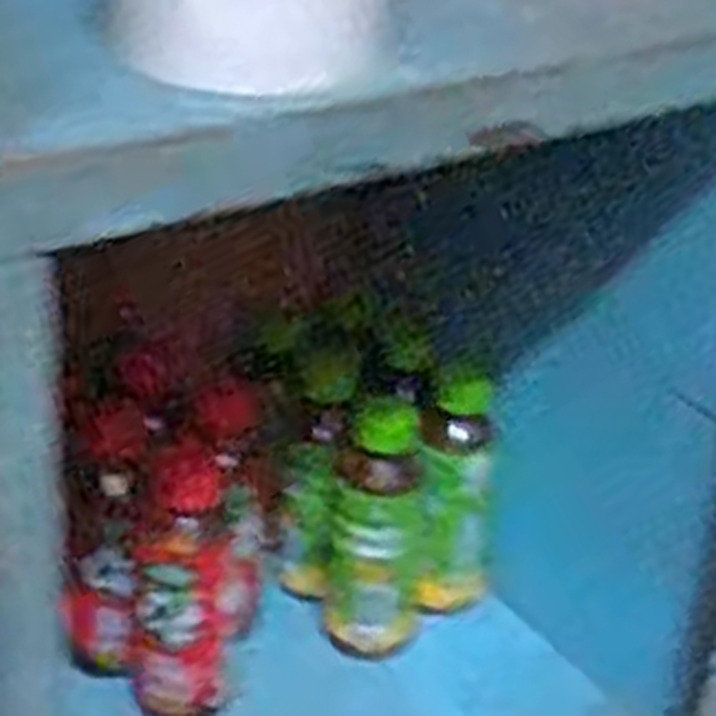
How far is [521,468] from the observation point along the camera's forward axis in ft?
2.46

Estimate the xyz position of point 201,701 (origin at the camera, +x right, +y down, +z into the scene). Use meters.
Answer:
(-0.076, 0.169, 0.714)

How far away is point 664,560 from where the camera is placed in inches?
27.79

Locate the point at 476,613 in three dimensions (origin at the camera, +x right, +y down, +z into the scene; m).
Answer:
(0.065, 0.138, 0.766)

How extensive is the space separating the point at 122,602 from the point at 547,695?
22.2 cm

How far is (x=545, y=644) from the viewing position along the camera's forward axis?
0.75 metres

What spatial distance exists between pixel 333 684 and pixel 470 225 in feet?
0.81

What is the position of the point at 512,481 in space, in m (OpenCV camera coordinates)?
(0.083, 0.066, 0.756)

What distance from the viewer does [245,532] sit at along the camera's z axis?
0.75 metres

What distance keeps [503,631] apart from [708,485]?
148mm

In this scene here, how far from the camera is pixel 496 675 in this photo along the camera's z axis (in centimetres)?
74.6

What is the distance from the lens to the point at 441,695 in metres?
0.74

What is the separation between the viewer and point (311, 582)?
2.526ft

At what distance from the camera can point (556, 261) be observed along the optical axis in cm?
69.1

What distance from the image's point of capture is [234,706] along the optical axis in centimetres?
72.0
